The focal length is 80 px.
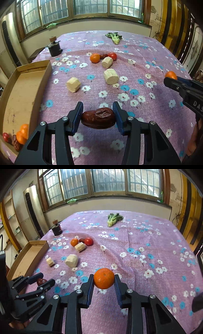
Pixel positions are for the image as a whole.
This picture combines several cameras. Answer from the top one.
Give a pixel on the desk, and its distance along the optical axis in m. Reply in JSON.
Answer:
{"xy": [158, 53], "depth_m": 0.327}

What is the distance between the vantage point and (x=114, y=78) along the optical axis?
180 mm

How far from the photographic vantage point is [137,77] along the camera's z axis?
208 millimetres

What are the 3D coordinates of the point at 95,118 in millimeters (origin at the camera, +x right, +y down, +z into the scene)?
(-3, 43, 90)

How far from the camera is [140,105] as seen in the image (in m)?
0.154

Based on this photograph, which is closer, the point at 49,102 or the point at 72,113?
the point at 72,113

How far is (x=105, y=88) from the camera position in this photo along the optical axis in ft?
0.615

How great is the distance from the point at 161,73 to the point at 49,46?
1.543 feet

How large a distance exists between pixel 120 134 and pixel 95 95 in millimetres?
98

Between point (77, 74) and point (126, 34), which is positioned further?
point (126, 34)

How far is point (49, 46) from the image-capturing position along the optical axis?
0.894 feet

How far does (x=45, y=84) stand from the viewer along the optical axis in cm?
19.1

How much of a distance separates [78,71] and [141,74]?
0.194 m

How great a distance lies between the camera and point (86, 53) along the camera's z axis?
29.3 cm

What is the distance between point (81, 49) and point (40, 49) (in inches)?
55.71

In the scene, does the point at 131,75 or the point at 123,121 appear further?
the point at 131,75

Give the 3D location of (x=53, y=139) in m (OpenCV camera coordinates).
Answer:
(-0.089, 0.113, 0.107)

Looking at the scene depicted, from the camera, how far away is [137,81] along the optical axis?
0.196 m
